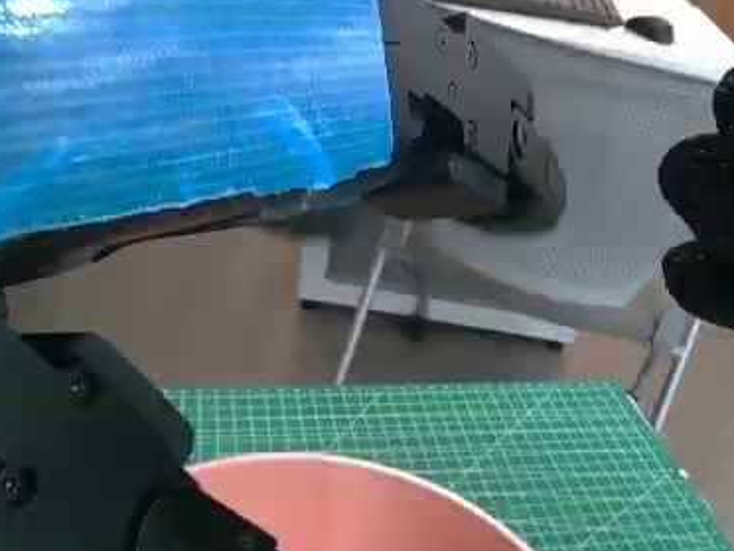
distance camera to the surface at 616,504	17 inches
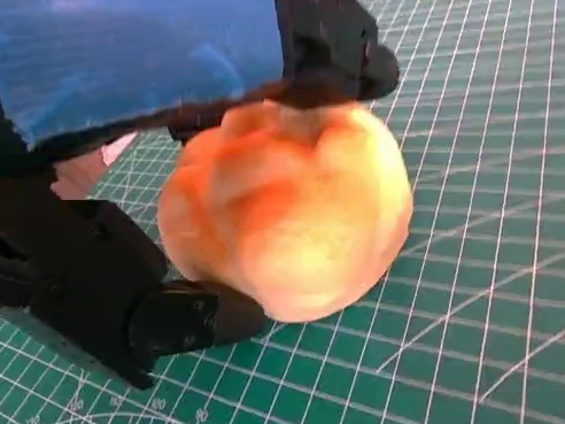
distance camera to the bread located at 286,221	5 inches
